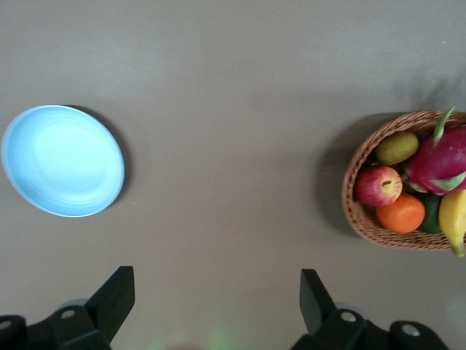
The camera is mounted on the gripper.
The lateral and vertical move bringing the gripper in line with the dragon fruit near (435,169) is thirty-one centimetres right and five centimetres up.
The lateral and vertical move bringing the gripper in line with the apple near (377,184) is twenty-four centimetres right and three centimetres up.
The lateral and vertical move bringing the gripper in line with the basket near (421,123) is thirty centimetres right and twelve centimetres up.
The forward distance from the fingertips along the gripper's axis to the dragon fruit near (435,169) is twenty-seven centimetres.
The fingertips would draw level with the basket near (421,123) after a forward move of twenty-nine centimetres.
